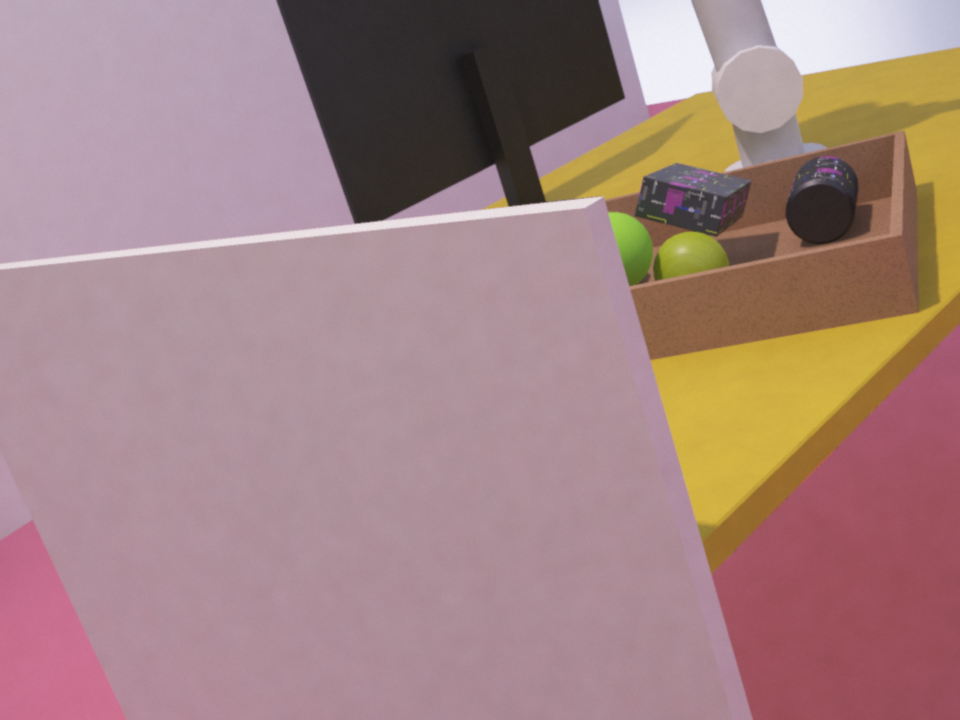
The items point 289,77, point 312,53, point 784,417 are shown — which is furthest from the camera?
point 289,77

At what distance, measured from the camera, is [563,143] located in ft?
19.091

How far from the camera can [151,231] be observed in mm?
3934

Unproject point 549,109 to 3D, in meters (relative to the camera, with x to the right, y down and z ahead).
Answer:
(0.107, -0.387, 1.943)

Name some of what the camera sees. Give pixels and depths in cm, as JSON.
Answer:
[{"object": "box", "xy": [693, 198], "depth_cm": 131.2}]

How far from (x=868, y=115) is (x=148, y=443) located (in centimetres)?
121.9

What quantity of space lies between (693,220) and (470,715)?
0.554 metres

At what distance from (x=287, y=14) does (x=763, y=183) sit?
63.6 cm

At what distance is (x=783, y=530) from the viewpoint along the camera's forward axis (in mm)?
2222

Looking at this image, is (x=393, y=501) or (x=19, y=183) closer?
(x=393, y=501)

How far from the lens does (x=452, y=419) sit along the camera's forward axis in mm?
948

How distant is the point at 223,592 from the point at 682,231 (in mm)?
708

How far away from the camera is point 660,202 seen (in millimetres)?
1325

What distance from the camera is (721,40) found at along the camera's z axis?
1.618 meters

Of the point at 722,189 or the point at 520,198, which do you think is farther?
the point at 520,198

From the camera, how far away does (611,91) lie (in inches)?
80.46

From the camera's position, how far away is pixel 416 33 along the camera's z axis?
1.755 meters

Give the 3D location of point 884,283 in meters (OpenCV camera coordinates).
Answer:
(0.364, -0.069, 1.134)
